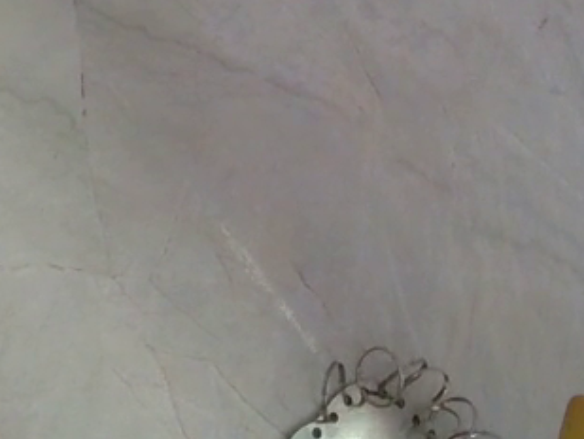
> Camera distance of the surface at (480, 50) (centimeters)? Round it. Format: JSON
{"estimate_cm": 40}
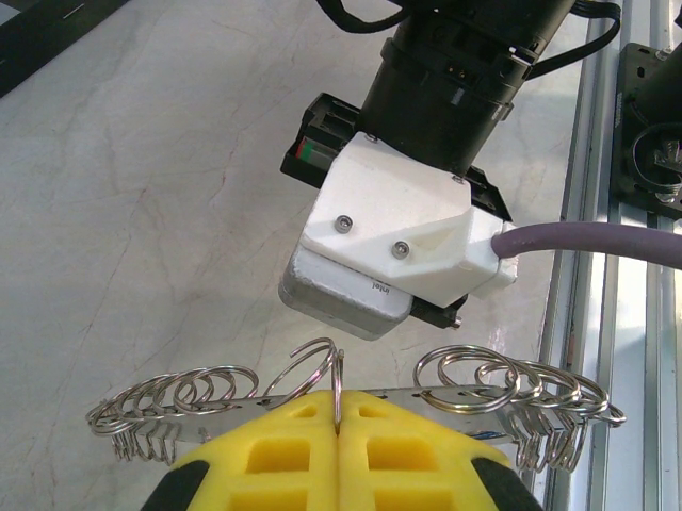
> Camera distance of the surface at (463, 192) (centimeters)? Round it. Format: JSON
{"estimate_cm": 16}
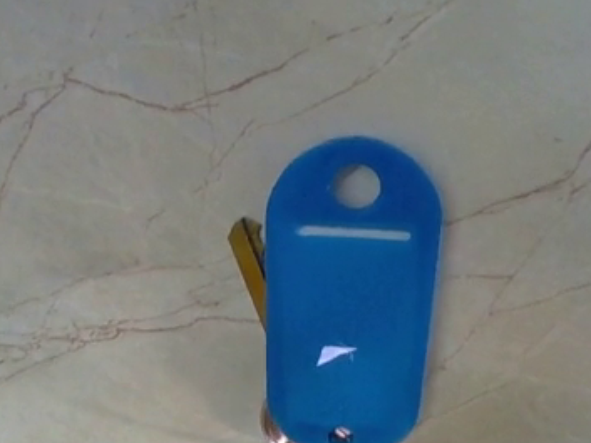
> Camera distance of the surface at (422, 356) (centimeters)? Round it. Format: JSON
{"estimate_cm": 9}
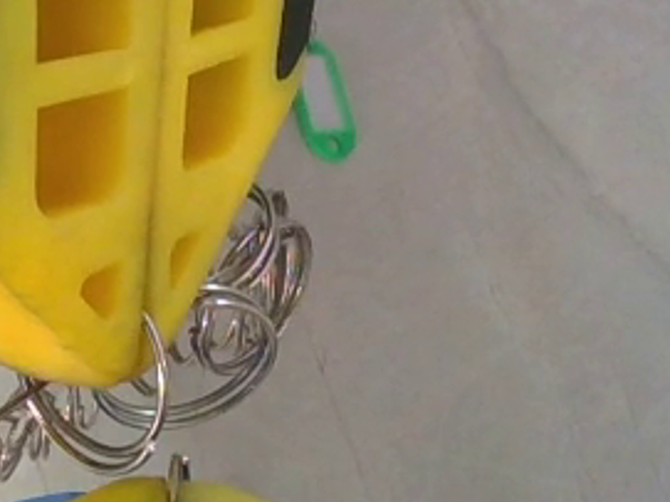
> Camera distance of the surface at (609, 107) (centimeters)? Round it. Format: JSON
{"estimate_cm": 44}
